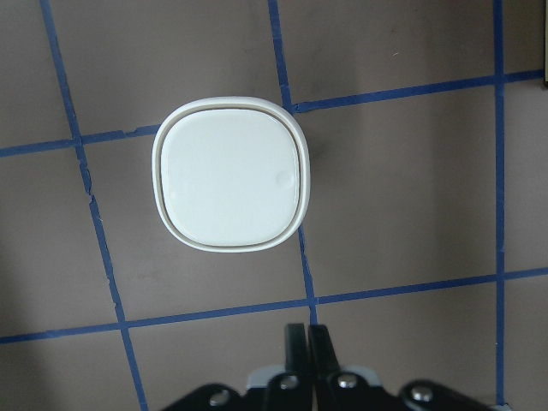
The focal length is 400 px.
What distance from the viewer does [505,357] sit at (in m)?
0.523

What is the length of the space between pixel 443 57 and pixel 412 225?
0.193m

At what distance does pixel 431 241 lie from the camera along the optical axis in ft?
1.588

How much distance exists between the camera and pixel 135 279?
496 mm

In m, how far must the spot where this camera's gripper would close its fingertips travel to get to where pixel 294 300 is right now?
0.350

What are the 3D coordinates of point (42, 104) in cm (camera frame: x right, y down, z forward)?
(-26.6, -11.0, 44.3)

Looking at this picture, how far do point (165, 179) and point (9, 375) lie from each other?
423mm

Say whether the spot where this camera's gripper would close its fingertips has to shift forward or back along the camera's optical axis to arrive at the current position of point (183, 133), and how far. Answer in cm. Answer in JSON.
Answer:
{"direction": "forward", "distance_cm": 15.6}

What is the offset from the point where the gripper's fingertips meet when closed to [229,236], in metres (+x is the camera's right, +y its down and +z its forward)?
(-0.054, -0.031, 0.178)

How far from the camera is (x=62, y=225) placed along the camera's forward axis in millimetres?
476

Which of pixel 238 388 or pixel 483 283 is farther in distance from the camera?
pixel 238 388

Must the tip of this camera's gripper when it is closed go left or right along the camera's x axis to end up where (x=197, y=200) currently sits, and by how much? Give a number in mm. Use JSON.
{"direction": "left", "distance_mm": 79}

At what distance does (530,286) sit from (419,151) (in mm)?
230

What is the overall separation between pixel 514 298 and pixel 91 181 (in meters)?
0.542

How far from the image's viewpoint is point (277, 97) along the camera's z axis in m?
0.443

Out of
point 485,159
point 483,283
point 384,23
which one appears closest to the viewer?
point 384,23

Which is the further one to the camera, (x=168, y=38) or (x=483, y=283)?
(x=483, y=283)

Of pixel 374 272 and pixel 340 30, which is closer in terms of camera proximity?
pixel 340 30

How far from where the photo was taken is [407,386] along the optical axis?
10.9 cm

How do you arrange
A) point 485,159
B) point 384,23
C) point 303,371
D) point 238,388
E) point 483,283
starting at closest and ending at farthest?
point 303,371 → point 384,23 → point 485,159 → point 483,283 → point 238,388

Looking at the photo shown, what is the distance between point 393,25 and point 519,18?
136mm

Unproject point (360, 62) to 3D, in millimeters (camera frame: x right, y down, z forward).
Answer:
(90, -154, 435)

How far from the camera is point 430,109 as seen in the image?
446mm

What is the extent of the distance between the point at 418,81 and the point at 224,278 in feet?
1.066

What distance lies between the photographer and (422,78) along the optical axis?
1.438ft

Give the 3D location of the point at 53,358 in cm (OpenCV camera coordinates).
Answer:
(-30.0, 20.7, 52.3)

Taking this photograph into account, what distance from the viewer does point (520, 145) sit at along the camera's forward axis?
45.6cm
